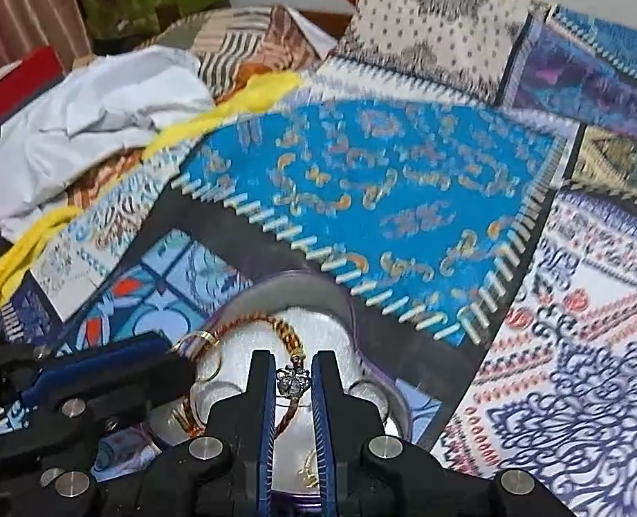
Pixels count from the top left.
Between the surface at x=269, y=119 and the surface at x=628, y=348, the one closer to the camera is the surface at x=628, y=348.
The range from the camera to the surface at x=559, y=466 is 5 inches.
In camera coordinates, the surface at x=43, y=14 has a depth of 47 inches.
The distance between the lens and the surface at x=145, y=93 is 28 inches.
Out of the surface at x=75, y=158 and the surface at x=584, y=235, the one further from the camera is the surface at x=75, y=158.
